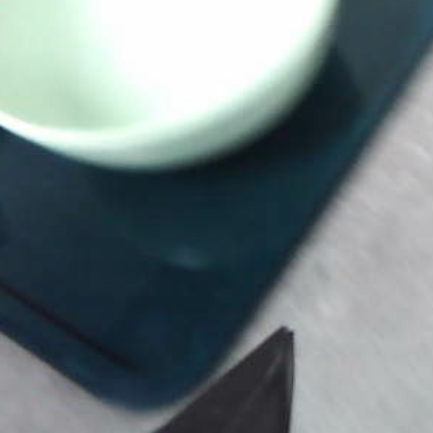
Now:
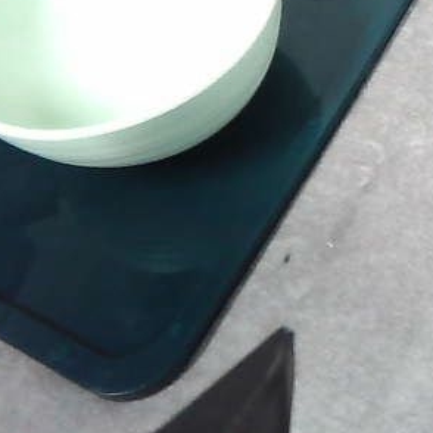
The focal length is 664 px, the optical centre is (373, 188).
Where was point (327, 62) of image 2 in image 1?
[373, 55]
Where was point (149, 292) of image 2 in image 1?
[173, 299]
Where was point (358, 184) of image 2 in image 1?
[400, 193]
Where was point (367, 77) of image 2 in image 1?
[415, 73]
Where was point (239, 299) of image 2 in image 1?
[267, 313]
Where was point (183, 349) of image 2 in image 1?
[206, 366]
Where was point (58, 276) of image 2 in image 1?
[79, 275]
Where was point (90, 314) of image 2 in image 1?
[111, 319]
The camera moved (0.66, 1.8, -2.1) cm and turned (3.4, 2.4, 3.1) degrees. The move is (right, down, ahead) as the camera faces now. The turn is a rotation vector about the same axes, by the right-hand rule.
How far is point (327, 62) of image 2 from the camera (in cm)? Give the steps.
In image 1: (373, 55)
Lens distortion: small
With the camera's turn undone = (373, 55) rotated by (-3.4, -2.4, -3.1) degrees = (339, 96)
Parallax in y = 96 - 62 = 34 px
Pixels from centre = 96 - 188 = -92 px
Depth = (focal length * move down - pixels from centre * move ahead) / parallax = (664 * 1.8 - (-92) * (-2.1)) / 34 = (1195.2 - 193.2) / 34 = 1002 / 34 = 29.5 cm
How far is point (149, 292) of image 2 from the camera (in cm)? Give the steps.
In image 1: (173, 299)
Lens distortion: small
With the camera's turn undone = (173, 299) rotated by (-3.4, -2.4, -3.1) degrees = (147, 354)
Parallax in y = 354 - 292 = 62 px
Pixels from centre = 354 - 188 = 166 px
Depth = (focal length * move down - pixels from centre * move ahead) / parallax = (664 * 1.8 - 166 * (-2.1)) / 62 = (1195.2 - (-348.6)) / 62 = 1543.8 / 62 = 24.9 cm
